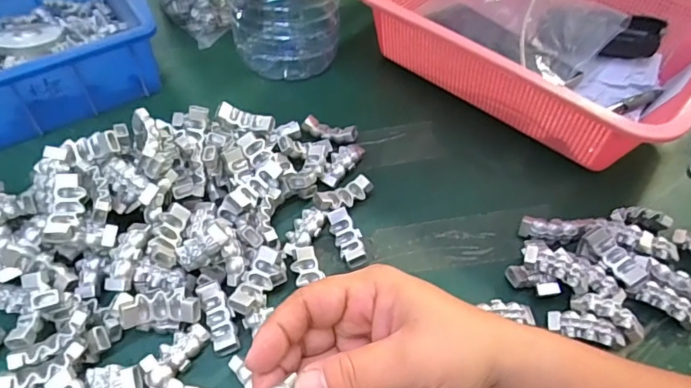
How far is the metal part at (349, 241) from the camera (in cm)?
36.4
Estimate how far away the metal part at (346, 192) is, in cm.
38.5
